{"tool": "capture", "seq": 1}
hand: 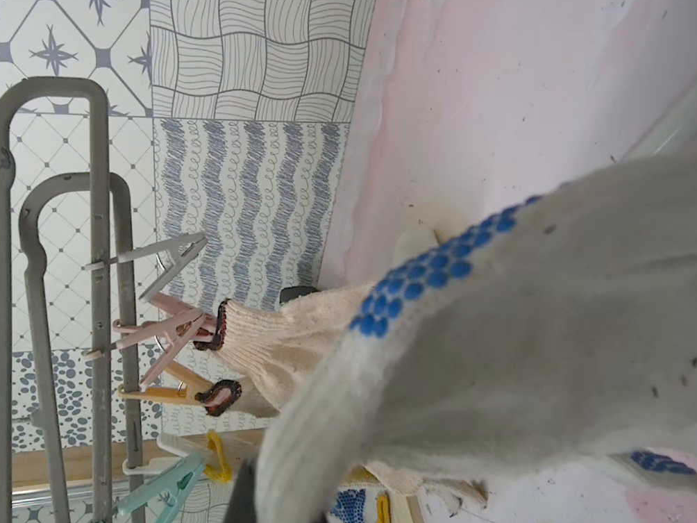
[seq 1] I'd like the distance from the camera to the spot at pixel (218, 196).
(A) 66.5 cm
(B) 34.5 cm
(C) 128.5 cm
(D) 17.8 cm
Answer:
(A)
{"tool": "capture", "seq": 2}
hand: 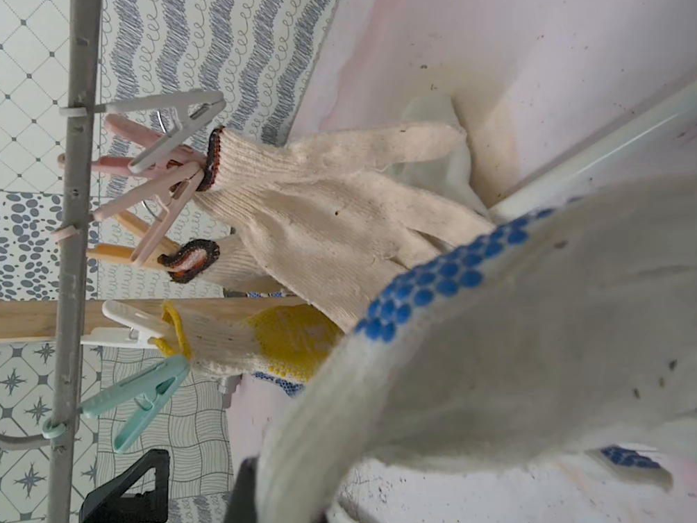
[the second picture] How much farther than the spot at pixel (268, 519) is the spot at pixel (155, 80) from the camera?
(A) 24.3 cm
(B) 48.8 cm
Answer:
(B)
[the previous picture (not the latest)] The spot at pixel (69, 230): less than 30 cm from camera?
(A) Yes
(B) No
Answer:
(B)
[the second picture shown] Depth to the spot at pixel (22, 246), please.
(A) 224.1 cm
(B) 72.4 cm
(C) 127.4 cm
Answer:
(B)
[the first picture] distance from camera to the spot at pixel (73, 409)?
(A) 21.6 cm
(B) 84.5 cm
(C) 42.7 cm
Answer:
(B)
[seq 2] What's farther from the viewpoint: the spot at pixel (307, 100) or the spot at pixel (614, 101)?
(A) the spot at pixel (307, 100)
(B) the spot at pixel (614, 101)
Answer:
(A)
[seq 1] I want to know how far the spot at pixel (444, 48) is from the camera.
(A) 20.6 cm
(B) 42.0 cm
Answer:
(B)
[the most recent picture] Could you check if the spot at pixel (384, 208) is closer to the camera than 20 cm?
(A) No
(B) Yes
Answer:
(A)
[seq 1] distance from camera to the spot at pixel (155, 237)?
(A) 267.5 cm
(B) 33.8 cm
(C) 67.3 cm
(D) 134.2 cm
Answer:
(C)
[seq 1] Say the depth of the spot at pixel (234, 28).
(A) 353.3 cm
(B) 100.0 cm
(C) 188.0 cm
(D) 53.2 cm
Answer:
(D)
